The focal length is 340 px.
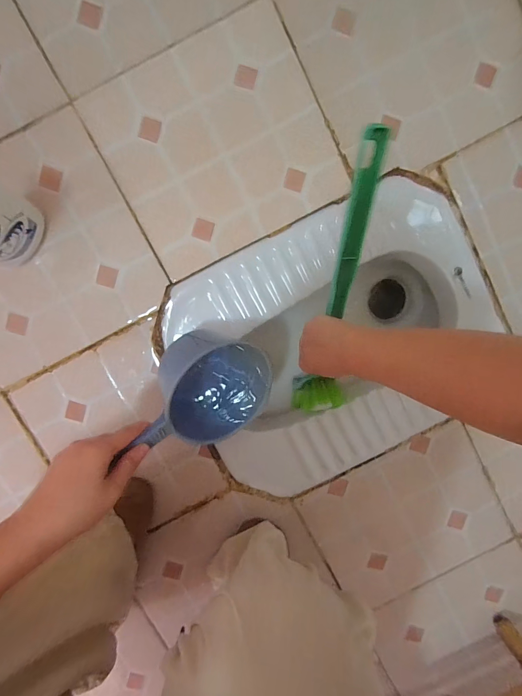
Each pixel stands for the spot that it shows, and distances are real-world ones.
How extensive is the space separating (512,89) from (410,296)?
0.333m

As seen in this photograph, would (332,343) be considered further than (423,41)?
No

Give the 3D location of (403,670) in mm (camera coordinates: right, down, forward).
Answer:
(245, 551, 584)

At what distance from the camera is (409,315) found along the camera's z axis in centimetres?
67.6

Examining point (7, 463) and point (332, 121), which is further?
point (7, 463)

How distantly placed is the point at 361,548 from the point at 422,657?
0.226 meters

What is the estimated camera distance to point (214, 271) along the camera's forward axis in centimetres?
50.1

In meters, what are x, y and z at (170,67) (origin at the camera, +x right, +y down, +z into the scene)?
(-0.122, -0.377, 0.460)

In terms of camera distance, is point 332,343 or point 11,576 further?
point 332,343

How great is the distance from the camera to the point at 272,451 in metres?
0.553

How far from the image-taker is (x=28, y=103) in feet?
1.509

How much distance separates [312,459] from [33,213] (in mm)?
548

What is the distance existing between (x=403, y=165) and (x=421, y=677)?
0.829 m

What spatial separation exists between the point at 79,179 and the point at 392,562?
0.767 meters

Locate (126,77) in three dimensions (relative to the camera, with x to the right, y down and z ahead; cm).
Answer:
(-18.2, -36.5, 46.2)

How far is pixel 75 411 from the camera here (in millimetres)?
523

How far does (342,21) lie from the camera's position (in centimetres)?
46.1

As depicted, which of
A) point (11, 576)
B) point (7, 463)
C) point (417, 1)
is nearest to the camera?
point (11, 576)

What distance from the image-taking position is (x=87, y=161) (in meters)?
0.477

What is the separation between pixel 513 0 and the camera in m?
0.459

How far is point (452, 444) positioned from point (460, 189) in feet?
1.276

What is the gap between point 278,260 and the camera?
502 mm

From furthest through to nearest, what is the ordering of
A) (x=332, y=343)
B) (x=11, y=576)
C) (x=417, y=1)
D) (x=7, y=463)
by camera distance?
1. (x=7, y=463)
2. (x=417, y=1)
3. (x=332, y=343)
4. (x=11, y=576)
